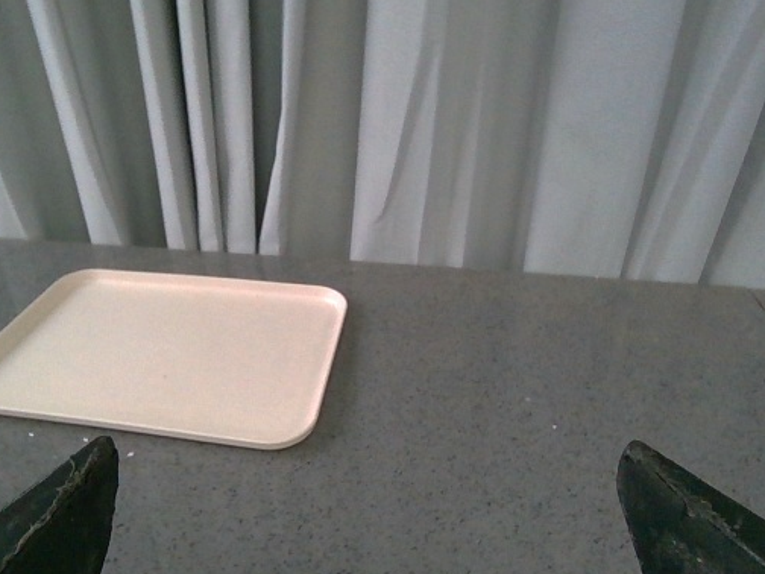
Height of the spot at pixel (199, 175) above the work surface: 9.8 cm
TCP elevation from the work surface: 24.0 cm
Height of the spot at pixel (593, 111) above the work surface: 18.2 cm
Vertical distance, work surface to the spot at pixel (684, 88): 20.3 cm
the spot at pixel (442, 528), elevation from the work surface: 0.0 cm
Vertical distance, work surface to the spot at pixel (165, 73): 20.5 cm
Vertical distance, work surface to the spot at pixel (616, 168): 13.1 cm
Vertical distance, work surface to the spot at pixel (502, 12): 26.1 cm
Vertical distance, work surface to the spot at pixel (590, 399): 0.0 cm
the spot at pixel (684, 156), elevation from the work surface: 14.6 cm
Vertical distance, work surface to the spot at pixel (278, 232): 3.3 cm
